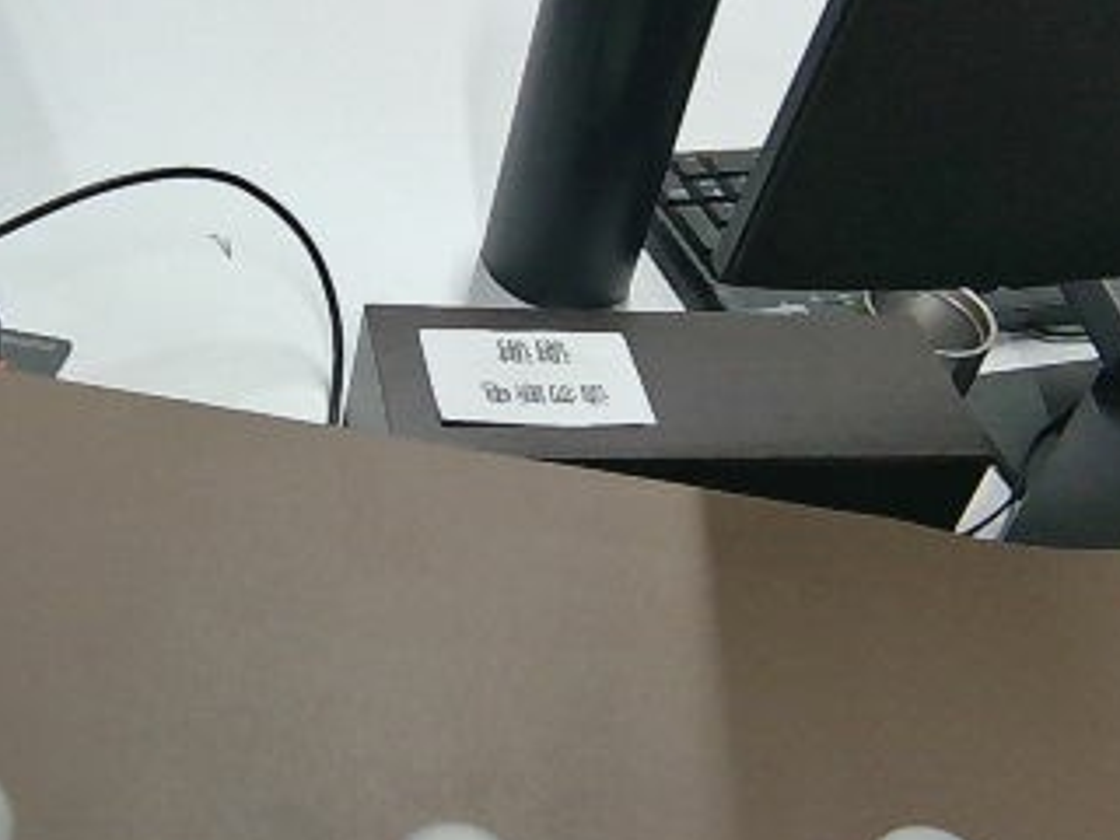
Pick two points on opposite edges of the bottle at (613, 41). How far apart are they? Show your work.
True size ≈ 6.6 cm
Edge pixels: (536, 18), (694, 67)
Size in the image = √((694 − 536)² + (67 − 18)²) = 165 px
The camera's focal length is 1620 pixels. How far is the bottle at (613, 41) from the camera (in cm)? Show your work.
Depth = focal length × true size / size in the image = 1620 × 6.6 / 165 = 64.8 cm
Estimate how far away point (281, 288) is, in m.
0.705
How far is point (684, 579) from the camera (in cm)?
47.5
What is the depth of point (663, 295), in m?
0.748
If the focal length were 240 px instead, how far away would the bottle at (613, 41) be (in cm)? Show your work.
Depth = focal length × true size / size in the image = 240 × 6.6 / 165 = 9.6 cm
